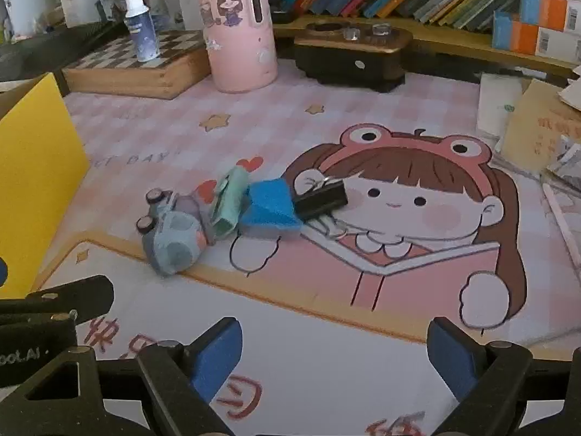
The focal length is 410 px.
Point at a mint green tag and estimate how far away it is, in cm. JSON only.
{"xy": [230, 200], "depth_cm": 29.0}
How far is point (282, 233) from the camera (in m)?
0.292
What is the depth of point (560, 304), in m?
0.228
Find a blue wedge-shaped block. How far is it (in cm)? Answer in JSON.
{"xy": [271, 205], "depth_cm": 28.0}
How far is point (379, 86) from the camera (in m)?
0.439
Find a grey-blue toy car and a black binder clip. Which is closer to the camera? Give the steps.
Grey-blue toy car: at (172, 236), depth ~ 24.9 cm
Black binder clip: at (321, 197), depth ~ 29.5 cm
Depths: 24.9 < 29.5
Closer to the camera: grey-blue toy car
